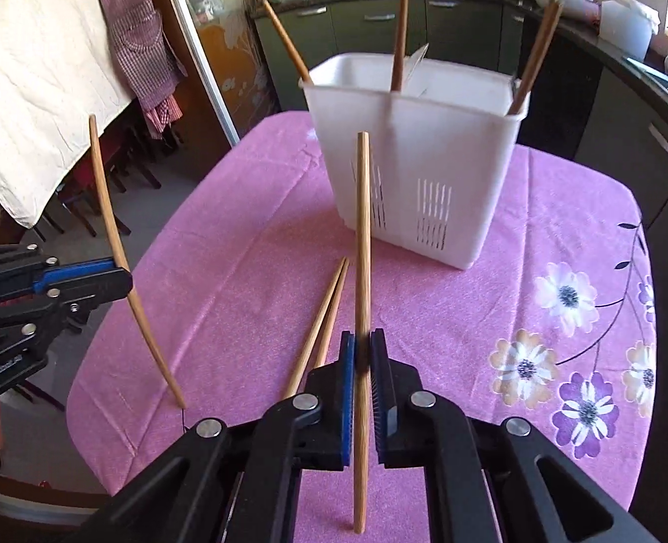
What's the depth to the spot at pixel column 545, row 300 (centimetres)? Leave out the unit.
22.4
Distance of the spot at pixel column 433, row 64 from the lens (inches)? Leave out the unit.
6.6
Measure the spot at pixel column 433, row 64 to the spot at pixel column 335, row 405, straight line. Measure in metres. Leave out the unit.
0.212
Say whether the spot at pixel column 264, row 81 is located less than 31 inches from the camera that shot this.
Nope
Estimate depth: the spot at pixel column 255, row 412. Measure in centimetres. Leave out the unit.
22.6
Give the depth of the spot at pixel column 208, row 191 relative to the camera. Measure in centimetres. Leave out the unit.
39.2
